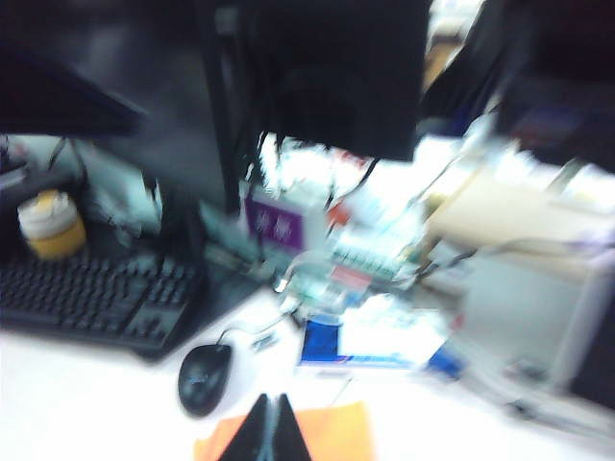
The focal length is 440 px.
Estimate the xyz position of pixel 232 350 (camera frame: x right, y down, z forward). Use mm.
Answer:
(-107, 160, 576)

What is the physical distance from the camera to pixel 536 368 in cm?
52.9

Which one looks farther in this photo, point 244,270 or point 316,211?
point 244,270

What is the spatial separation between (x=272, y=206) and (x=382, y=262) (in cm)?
18.4

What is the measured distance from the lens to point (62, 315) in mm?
623

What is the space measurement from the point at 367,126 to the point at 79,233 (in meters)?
0.531

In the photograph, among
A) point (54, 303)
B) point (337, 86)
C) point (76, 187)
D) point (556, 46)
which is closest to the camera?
point (556, 46)

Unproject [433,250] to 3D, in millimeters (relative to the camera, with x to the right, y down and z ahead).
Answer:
(169, 30, 611)

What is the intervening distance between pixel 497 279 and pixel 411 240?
0.608 ft

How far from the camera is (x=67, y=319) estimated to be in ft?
2.024

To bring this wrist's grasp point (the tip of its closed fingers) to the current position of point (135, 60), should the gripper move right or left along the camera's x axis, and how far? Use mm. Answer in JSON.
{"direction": "left", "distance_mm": 145}

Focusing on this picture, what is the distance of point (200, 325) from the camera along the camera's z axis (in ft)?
2.088

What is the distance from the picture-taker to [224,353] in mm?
561

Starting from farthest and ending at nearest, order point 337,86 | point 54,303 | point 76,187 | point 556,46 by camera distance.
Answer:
1. point 76,187
2. point 54,303
3. point 337,86
4. point 556,46

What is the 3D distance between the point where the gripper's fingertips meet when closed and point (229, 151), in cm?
30.4

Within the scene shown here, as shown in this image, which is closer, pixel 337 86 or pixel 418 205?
pixel 337 86

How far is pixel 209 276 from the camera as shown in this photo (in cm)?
71.1

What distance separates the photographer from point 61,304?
641 mm

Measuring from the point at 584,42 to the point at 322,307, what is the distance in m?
0.453

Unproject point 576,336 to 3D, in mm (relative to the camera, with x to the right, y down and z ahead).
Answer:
(288, 118, 481)

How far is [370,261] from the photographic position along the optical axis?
0.657 m

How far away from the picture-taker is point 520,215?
60.4cm

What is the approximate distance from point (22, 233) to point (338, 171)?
0.563 m

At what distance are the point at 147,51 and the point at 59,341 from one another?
474 millimetres

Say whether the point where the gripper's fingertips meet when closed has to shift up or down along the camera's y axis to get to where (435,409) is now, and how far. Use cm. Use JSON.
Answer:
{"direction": "down", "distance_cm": 17.5}

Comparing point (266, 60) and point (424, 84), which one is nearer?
point (424, 84)

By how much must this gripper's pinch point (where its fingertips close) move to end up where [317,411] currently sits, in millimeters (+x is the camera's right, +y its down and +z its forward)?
(14, 180, 425)
